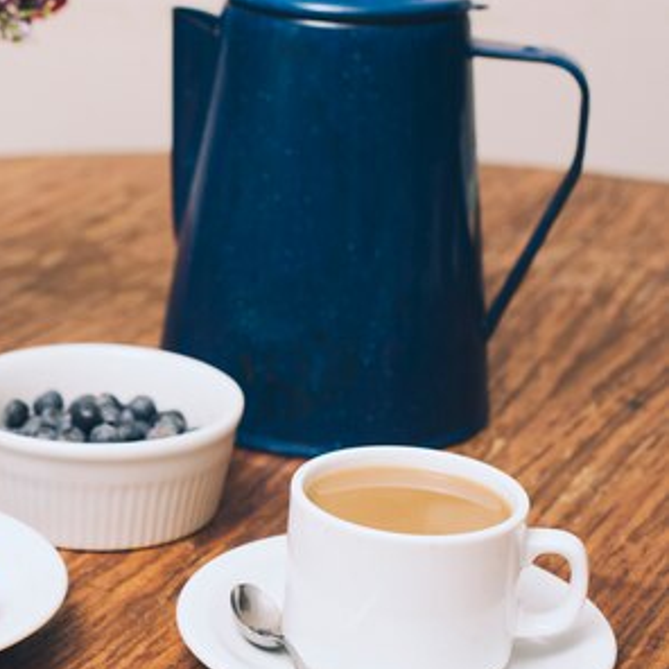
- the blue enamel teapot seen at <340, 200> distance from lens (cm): 114.9
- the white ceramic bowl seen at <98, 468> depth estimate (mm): 1075
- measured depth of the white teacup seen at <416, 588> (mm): 939
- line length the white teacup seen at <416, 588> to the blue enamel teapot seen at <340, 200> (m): 0.252
